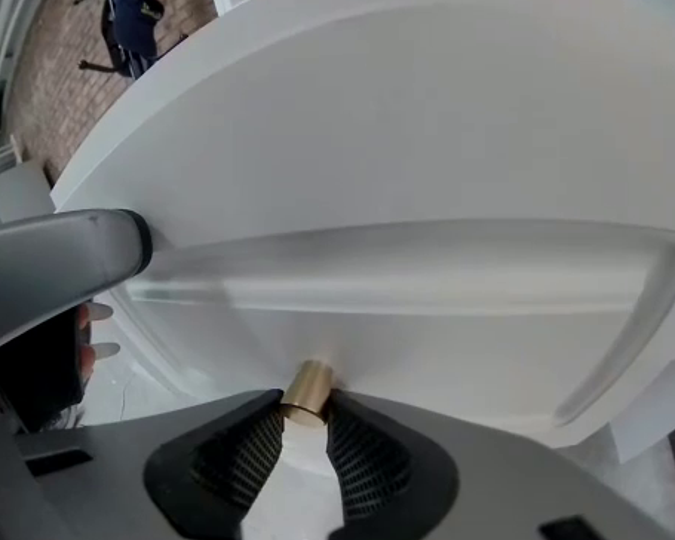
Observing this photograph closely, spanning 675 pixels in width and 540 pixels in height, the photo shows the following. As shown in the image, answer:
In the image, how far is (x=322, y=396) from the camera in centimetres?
9.6

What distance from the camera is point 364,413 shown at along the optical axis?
0.273ft

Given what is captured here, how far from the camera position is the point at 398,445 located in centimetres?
6.2

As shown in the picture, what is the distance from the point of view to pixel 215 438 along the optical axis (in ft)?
0.181

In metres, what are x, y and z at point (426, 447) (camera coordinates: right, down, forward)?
(0.031, 0.056, 0.060)

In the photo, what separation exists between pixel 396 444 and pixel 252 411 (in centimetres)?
5.5

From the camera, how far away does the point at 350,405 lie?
0.089 metres

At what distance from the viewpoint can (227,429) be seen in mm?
61

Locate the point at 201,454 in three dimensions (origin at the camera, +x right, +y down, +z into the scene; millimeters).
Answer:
(-39, 57, 47)

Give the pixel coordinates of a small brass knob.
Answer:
(309, 383)

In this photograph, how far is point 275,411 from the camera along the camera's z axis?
0.089 m

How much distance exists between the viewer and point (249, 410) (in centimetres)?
7.6
